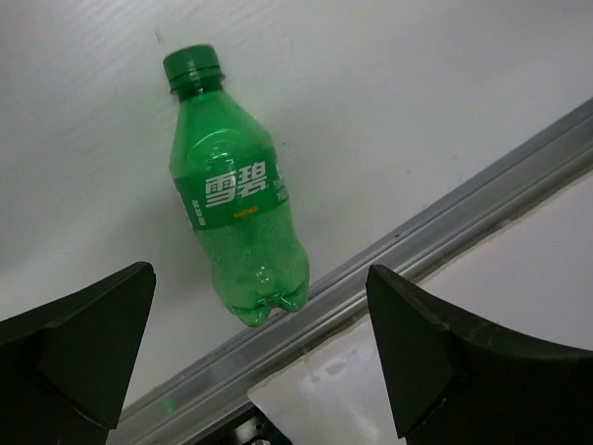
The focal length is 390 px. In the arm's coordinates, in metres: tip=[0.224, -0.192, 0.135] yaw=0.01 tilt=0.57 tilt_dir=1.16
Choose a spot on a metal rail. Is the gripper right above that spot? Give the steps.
Metal rail: pixel (206, 396)
Going straight down, the gripper lands at: (232, 217)
Gap right in the picture: about -0.019 m
Gap up in the picture: about -0.191 m
Picture right, in the arm's axes = (cos(yaw), sin(yaw)) = (cos(0.01), sin(0.01)) = (1.000, 0.010)
Picture up, in the arm's axes = (-sin(yaw), cos(yaw)) = (-0.010, 1.000)
Move = gap right * picture right + gap up * picture up = -0.019 * (1.000, 0.010) + (-0.191) * (-0.010, 1.000) = (-0.017, -0.191) m
Goal = tip + move = (0.224, -0.192) + (-0.017, -0.191) = (0.207, -0.383) m
Length of the move = sqrt((-0.017)^2 + (-0.191)^2) = 0.192 m
Lined up (within 0.02 m)? 0.192 >= 0.02, so no
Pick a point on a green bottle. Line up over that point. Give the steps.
Green bottle: pixel (225, 173)
Going straight down, the gripper lands at: (232, 217)
Gap right in the picture: about -0.002 m
Gap up in the picture: about 0.023 m
Picture right, in the arm's axes = (cos(yaw), sin(yaw)) = (cos(0.01), sin(0.01)) = (1.000, 0.010)
Picture up, in the arm's axes = (-sin(yaw), cos(yaw)) = (-0.010, 1.000)
Move = gap right * picture right + gap up * picture up = -0.002 * (1.000, 0.010) + 0.023 * (-0.010, 1.000) = (-0.002, 0.023) m
Goal = tip + move = (0.224, -0.192) + (-0.002, 0.023) = (0.222, -0.169) m
Length of the move = sqrt((-0.002)^2 + 0.023^2) = 0.023 m
Lined up before the move (within 0.02 m)? 0.023 >= 0.02, so no
